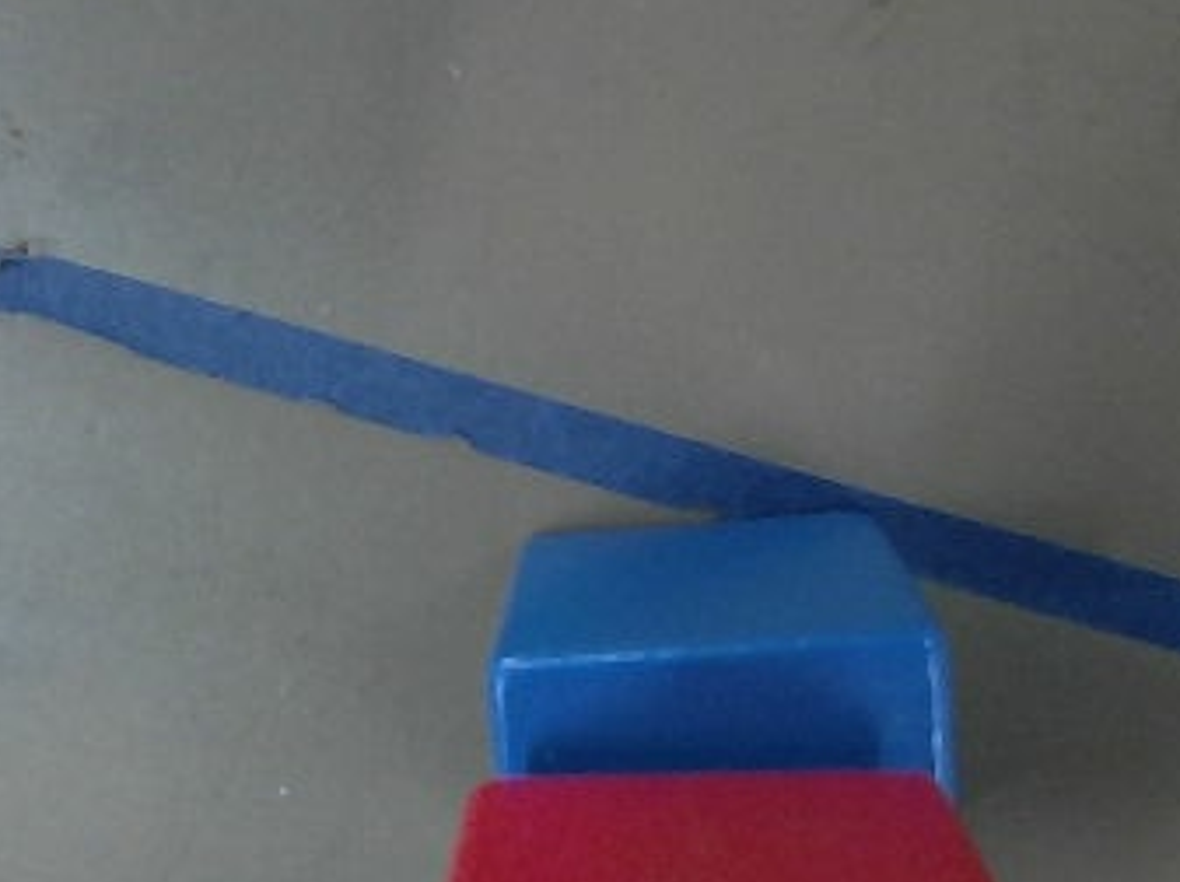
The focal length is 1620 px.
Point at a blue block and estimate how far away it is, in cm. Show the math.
Position in the image: (747, 645)
Edge pixels: (499, 640), (947, 654)
Apparent span = √((947 - 499)² + (654 - 640)²) = 448 px
Real span ≈ 4.9 cm
Depth = focal length · real span / apparent span = 1620 · 4.9 / 448 = 17.7 cm
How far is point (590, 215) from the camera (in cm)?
21.2
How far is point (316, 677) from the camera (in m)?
0.227
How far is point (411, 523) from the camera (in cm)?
22.2
